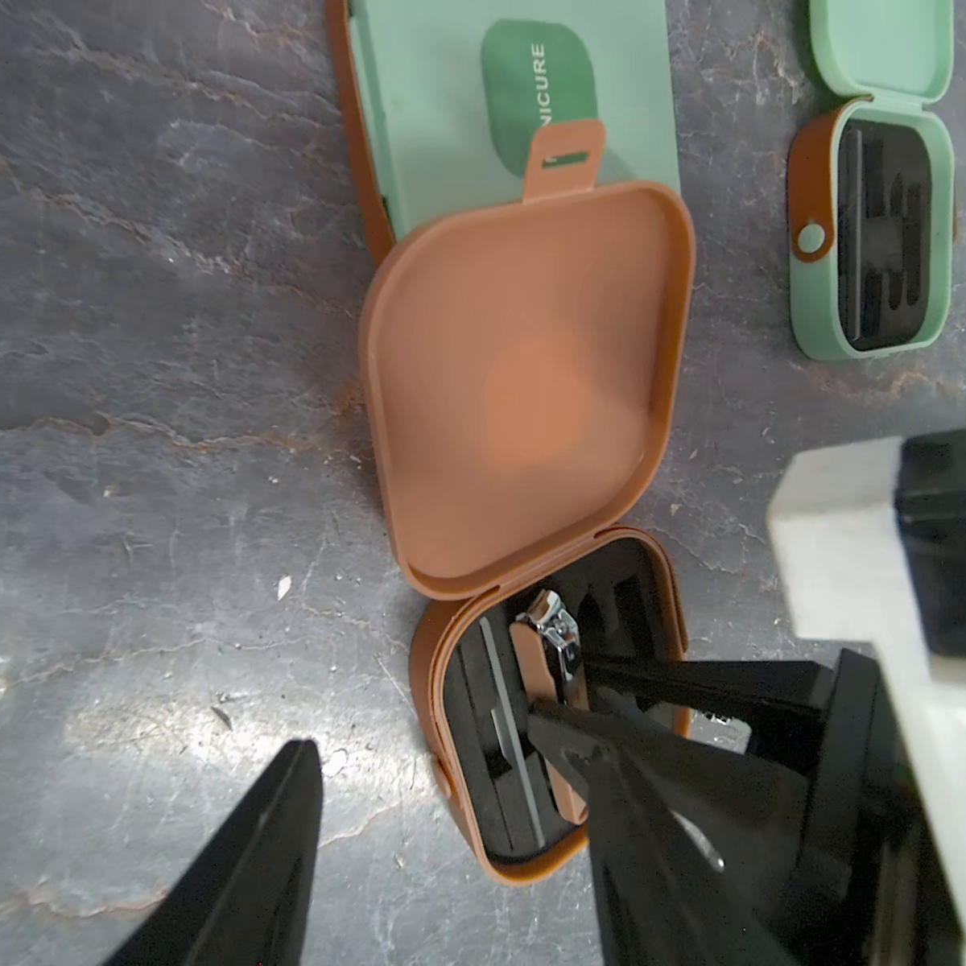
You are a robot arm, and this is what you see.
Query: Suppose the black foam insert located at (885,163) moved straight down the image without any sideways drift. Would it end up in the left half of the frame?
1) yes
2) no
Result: 2) no
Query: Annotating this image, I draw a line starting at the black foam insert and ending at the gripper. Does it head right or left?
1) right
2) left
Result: 2) left
